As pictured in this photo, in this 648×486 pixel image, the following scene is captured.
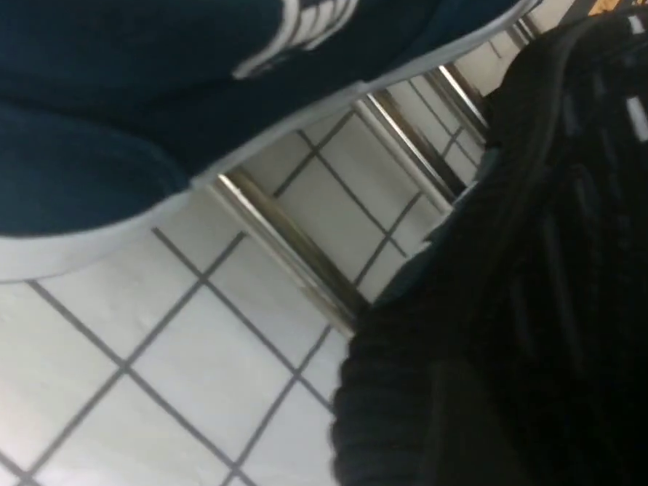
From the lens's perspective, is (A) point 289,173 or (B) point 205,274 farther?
(A) point 289,173

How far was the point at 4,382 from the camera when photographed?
18.7 centimetres

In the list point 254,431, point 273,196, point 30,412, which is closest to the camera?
point 30,412

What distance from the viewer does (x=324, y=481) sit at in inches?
9.14

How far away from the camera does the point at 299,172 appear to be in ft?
0.917

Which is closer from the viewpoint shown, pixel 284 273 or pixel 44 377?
pixel 44 377

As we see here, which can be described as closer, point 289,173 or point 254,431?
point 254,431

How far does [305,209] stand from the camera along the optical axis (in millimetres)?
274

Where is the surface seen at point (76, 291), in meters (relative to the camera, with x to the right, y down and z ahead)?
(-0.078, 0.015, 0.205)

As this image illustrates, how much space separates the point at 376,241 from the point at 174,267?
9.7 centimetres

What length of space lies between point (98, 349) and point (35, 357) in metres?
0.018

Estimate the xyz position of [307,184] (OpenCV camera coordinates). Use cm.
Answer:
(-0.7, -2.5, 27.9)

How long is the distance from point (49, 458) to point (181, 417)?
4.0cm

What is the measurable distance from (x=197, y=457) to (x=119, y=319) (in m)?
0.051

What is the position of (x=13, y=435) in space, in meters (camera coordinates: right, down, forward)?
(-0.088, 0.054, 0.184)

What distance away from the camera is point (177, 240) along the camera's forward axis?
23.1 cm

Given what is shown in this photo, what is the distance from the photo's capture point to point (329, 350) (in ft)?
0.825

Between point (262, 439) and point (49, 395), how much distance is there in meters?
0.070

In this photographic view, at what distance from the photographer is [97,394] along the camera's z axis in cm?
20.0

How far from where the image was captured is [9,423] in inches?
7.27

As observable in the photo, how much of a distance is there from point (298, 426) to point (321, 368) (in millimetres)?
24

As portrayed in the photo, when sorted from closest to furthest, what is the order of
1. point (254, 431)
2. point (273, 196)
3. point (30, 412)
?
point (30, 412) < point (254, 431) < point (273, 196)

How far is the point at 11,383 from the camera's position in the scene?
0.617 ft
